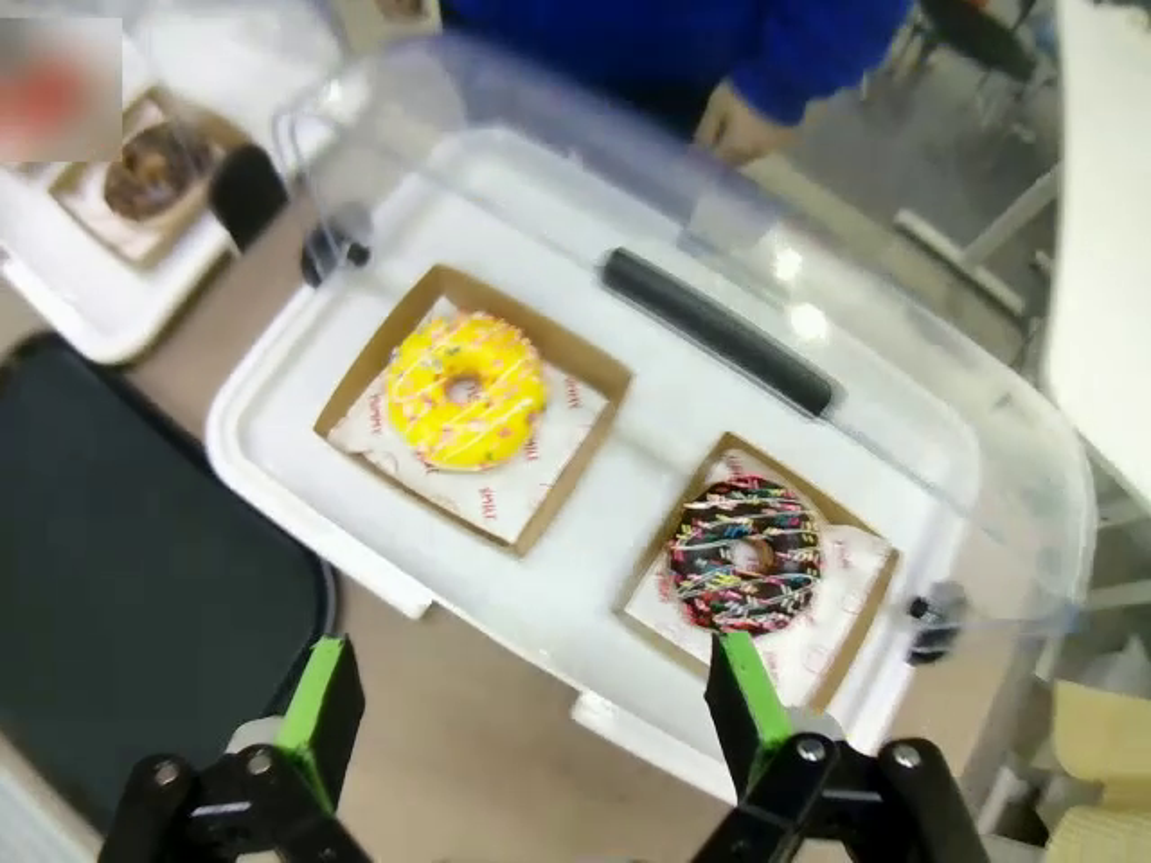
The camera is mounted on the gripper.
The estimated width of the yellow donut is 89 mm.
From the yellow donut at <477, 349> to the cardboard tray at <578, 358> it is 61 mm.
The image puts the cardboard tray at <578, 358> at a depth of 382 mm.
